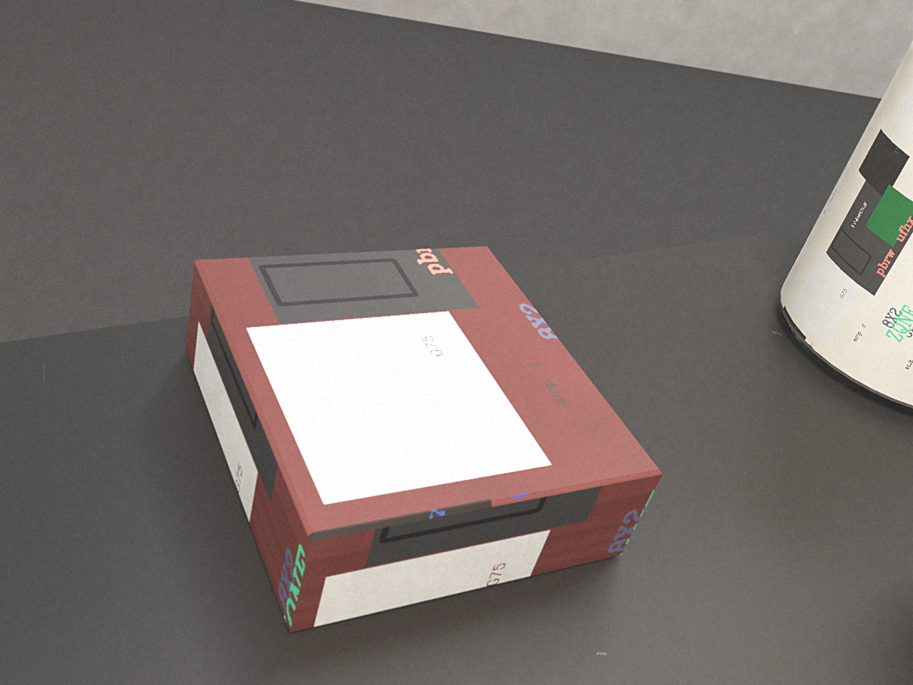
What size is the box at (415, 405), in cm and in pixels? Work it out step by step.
Real span ≈ 8.0 cm
Endpoints: (223, 451), (580, 367)
Apparent span = √((580 − 223)² + (451 − 367)²) = 367 px
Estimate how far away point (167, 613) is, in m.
0.177
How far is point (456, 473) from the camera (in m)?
0.184
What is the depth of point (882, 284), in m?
0.272
